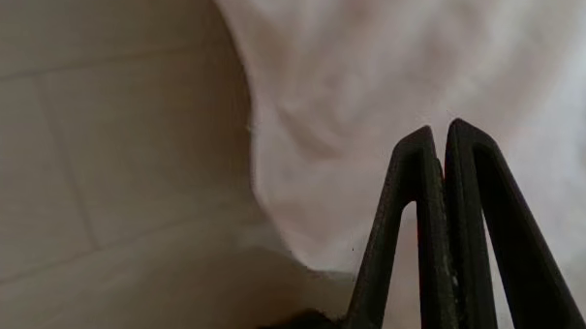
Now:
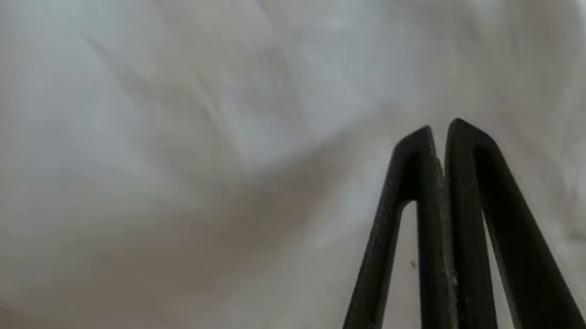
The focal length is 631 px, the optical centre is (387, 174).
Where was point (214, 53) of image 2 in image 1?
out of view
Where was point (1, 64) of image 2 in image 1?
[541, 83]
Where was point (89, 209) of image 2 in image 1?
[531, 165]
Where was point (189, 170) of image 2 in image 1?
out of view
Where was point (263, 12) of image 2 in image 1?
out of view
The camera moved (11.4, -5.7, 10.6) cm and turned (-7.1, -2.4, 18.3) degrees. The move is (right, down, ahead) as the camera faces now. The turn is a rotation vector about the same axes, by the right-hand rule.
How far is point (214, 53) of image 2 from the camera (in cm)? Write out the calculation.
Match in image 1: out of view, so can't triangulate
Depth by eye ≈ 11.3 cm
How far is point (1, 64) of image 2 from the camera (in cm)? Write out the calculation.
Match in image 1: (541, 83)
Lens distortion: small
Corrected for the turn = (541, 83) rotated by (7.1, 2.4, -18.3) degrees = (523, -49)
Parallax in x = 523 - 1 = 522 px
Pixels from centre = 523 - 387 = 136 px
Depth = (focal length * move right - pixels from centre * move ahead) / parallax = (631 * 11.4 - 136 * 10.6) / 522 = (7193.4 - 1441.6) / 522 = 5751.8 / 522 = 11.0 cm
